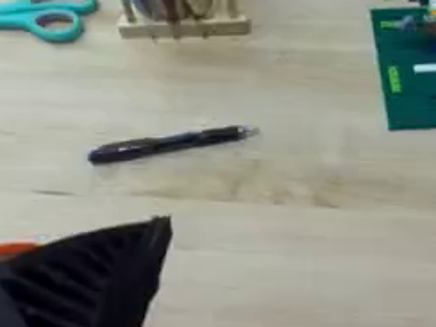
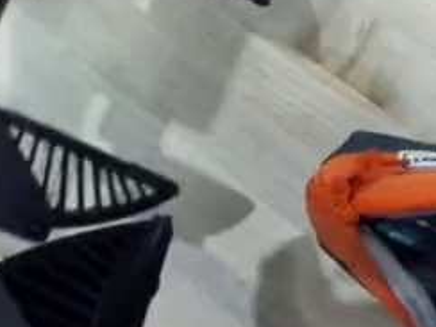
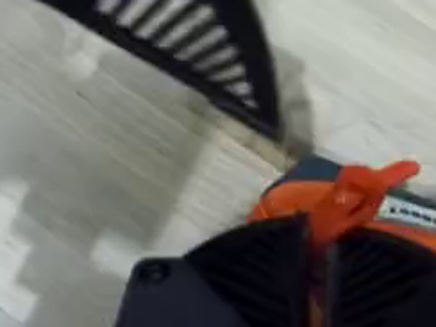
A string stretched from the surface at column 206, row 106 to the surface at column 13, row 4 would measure 117mm.
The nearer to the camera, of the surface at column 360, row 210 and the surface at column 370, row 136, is the surface at column 360, row 210.
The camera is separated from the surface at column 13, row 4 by 366mm.
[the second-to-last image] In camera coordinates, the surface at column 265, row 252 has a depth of 410mm.
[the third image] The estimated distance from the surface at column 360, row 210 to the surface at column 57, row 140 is 203mm.
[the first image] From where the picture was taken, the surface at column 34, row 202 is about 563mm away.
